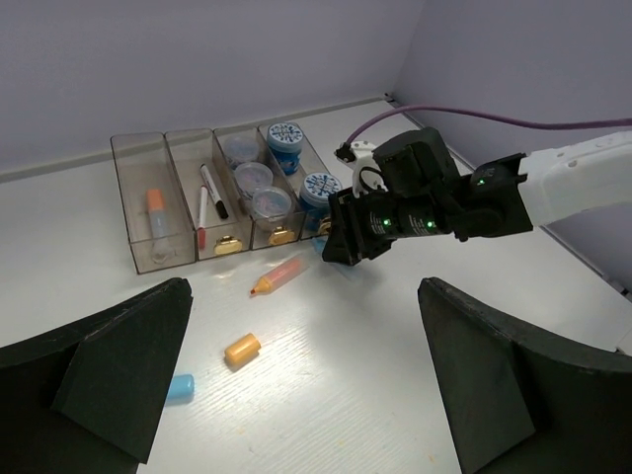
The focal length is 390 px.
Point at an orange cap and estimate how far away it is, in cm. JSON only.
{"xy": [154, 195], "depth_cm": 58.2}
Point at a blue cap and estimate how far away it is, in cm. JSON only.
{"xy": [283, 137], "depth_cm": 65.2}
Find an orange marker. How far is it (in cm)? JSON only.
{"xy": [292, 267], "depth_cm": 55.4}
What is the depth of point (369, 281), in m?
0.583
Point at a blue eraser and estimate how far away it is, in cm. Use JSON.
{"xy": [183, 384], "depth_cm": 41.7}
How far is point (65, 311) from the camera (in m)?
0.457
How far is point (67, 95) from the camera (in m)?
0.571
